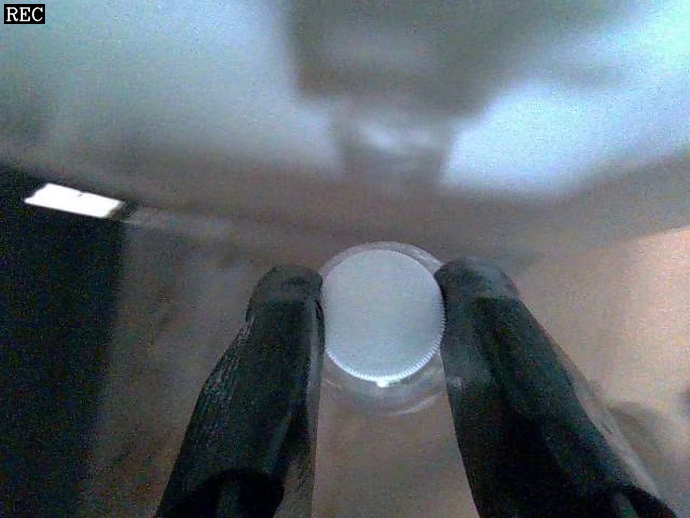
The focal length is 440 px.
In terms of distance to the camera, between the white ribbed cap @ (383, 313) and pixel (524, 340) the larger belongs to the white ribbed cap @ (383, 313).
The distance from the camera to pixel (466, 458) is 82 mm.
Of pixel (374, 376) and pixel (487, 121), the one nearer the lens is pixel (374, 376).
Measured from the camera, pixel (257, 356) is 64 mm away.
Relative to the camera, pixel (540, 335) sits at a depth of 69 mm.
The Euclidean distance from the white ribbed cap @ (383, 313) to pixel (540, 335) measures 34 mm.
